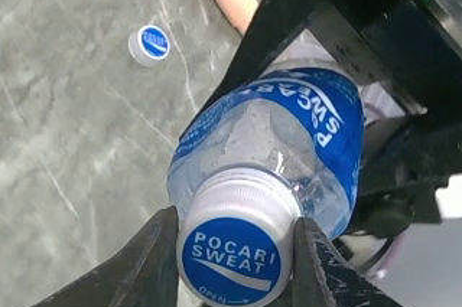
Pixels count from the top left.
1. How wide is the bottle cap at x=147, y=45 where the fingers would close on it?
approx. 3.3 centimetres
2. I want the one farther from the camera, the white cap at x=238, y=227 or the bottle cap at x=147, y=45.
the bottle cap
